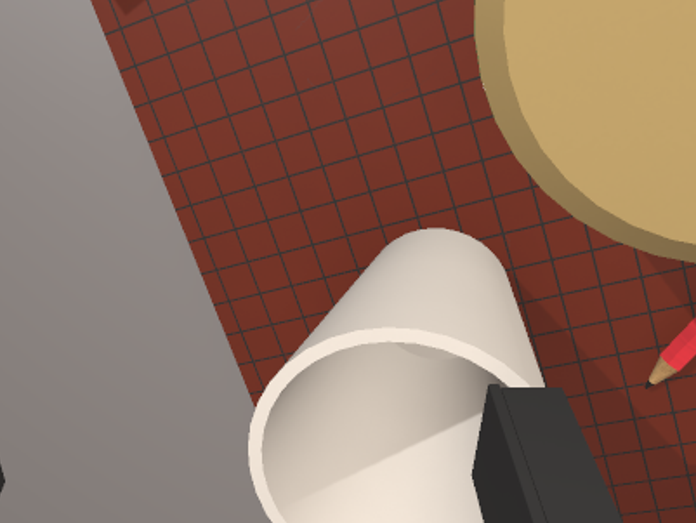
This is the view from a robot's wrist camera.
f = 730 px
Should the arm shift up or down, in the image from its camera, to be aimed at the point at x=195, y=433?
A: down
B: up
A
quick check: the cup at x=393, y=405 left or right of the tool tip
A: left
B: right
B
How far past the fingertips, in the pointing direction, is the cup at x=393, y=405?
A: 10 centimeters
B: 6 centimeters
B
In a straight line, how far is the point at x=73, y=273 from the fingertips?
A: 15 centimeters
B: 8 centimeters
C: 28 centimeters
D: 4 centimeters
A
